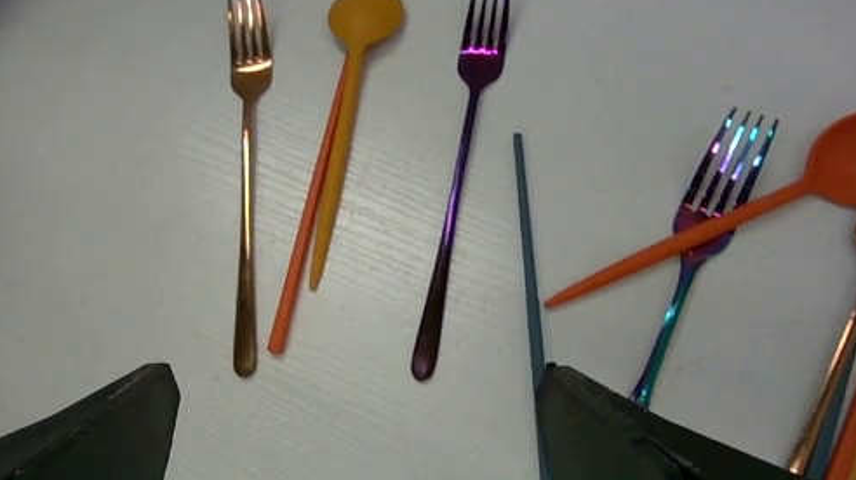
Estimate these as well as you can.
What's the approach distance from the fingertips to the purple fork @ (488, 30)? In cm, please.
25.2
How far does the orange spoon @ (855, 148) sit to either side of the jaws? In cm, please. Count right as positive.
22.3
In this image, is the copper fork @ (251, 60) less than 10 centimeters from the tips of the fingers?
No
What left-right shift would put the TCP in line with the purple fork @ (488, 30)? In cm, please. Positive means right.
6.9
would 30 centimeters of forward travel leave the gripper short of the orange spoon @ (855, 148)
No
